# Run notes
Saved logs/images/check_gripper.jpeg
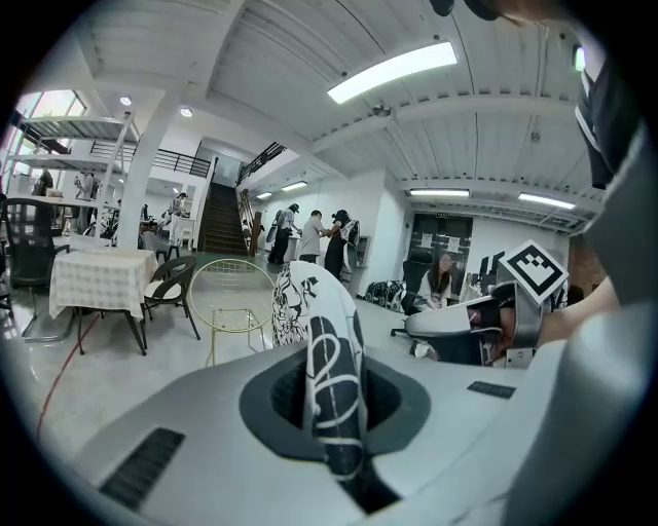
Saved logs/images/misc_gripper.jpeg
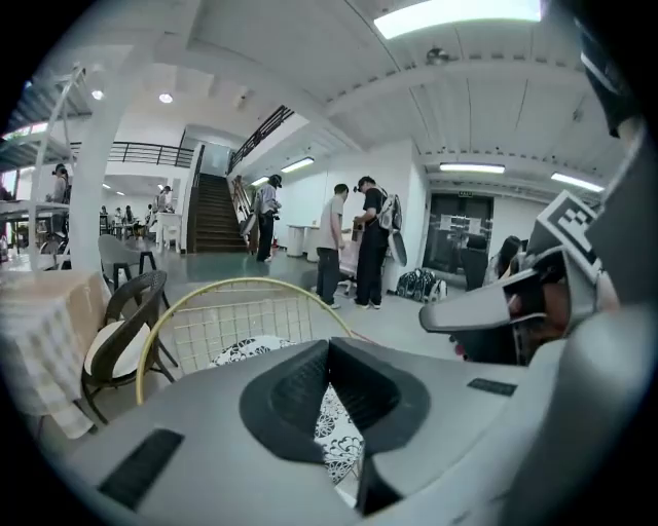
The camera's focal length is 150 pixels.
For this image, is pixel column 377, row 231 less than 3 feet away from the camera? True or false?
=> false
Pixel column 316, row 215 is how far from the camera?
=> approx. 11.7 feet
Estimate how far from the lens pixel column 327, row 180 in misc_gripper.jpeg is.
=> approx. 10.8 feet
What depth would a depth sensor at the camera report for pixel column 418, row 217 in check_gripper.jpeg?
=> approx. 15.2 feet
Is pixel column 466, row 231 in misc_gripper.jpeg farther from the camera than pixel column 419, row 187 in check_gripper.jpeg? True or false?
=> true
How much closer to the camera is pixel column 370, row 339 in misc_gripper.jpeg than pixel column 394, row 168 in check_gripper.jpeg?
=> 5.1 feet
